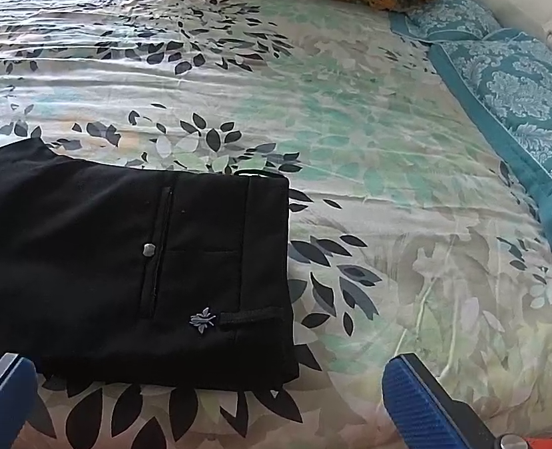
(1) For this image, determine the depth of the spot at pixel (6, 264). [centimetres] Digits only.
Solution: 28.0
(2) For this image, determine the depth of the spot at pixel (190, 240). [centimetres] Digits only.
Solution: 32.9
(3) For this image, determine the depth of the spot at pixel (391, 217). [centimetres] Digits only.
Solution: 50.8
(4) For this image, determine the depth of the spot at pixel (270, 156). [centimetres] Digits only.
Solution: 53.9
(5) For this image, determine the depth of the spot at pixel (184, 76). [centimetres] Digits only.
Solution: 63.7
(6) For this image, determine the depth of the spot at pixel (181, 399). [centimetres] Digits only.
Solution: 29.4
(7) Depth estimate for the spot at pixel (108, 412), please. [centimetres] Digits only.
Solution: 27.3
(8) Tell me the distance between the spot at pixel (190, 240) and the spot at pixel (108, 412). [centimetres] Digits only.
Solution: 15.5
